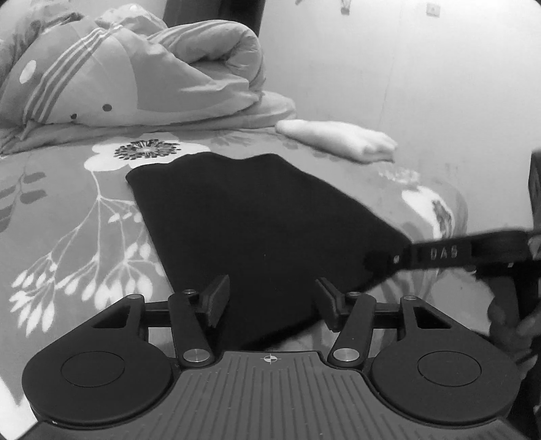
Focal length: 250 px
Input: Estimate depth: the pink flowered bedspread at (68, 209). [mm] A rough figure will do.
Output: 217 millimetres.
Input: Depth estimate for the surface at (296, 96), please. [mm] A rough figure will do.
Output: 1663 millimetres.
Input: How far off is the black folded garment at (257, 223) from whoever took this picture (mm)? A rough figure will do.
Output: 228 millimetres.
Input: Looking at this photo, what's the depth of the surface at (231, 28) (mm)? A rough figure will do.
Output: 505 millimetres.
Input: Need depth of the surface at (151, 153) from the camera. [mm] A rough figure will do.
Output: 407 millimetres.
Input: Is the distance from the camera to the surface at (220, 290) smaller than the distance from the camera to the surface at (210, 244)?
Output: Yep.
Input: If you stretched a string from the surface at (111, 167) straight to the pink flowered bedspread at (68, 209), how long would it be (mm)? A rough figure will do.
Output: 142 millimetres.
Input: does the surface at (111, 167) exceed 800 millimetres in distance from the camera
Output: Nope.
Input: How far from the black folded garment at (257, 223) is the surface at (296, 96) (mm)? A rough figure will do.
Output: 1712 millimetres.
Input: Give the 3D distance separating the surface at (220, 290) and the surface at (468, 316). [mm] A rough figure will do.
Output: 1182 millimetres.
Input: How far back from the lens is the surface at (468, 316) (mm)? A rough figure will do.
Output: 810 millimetres.
